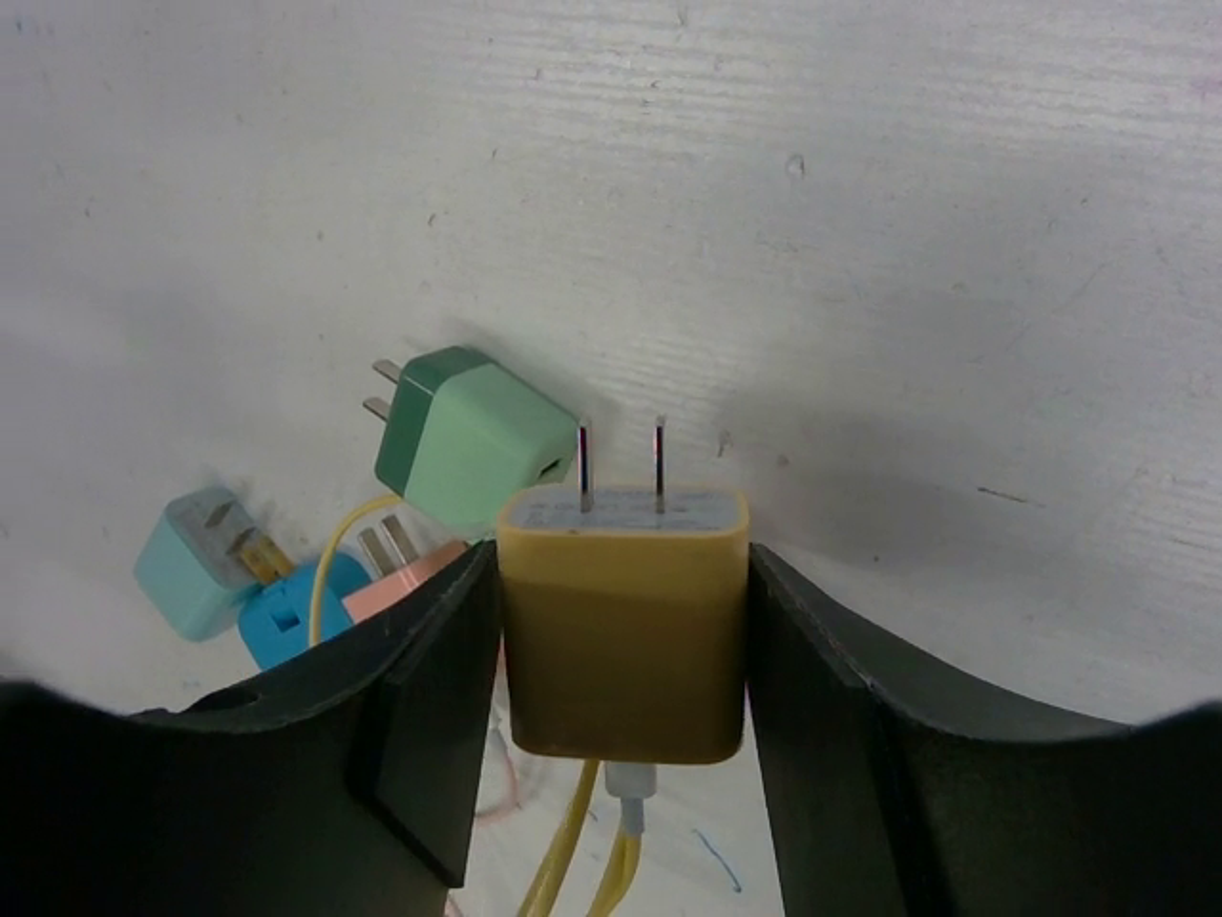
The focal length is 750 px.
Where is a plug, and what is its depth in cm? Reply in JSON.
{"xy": [472, 434], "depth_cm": 18.8}
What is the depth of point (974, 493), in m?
0.16
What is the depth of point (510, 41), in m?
0.18
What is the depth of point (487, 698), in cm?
13.3
